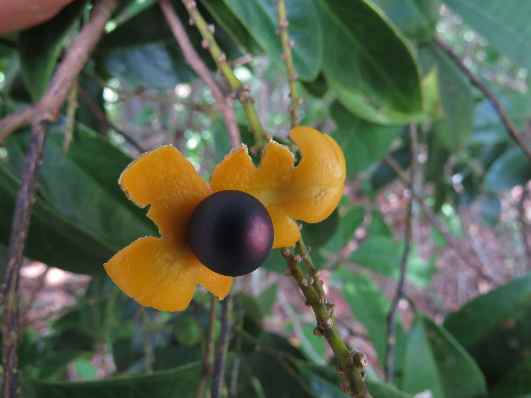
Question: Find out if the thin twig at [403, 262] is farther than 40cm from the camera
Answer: No

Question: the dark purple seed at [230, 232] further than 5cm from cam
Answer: Yes

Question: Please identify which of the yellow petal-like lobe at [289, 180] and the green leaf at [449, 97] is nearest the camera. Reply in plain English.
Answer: Going with the yellow petal-like lobe.

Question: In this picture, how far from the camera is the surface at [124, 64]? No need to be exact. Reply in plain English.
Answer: It's 18cm away.

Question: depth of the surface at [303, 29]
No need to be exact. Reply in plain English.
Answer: Roughly 15cm.

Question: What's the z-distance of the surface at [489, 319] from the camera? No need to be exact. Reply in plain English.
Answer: Somewhere near 19cm.

